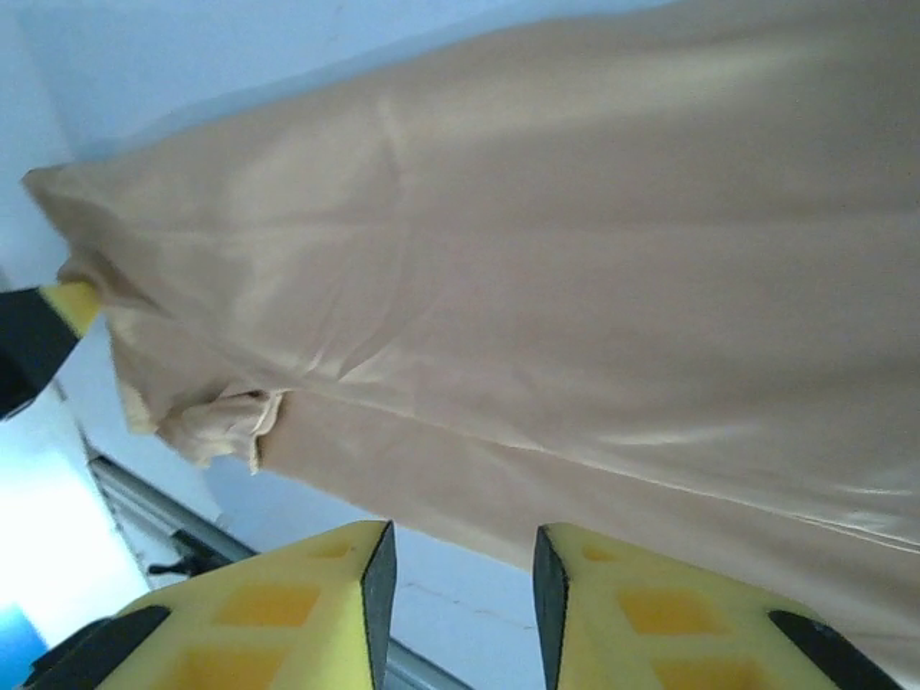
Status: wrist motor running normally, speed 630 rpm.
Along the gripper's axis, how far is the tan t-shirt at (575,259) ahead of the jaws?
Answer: roughly 8.9 cm
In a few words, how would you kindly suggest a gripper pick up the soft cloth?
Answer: Pinch one edge, lift slowly
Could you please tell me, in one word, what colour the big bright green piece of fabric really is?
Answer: Tan
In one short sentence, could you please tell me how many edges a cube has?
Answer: A cube has twelve edges.
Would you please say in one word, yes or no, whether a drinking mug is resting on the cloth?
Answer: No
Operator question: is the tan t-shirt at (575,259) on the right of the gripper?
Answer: yes
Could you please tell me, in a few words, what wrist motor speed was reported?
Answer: 630 rpm
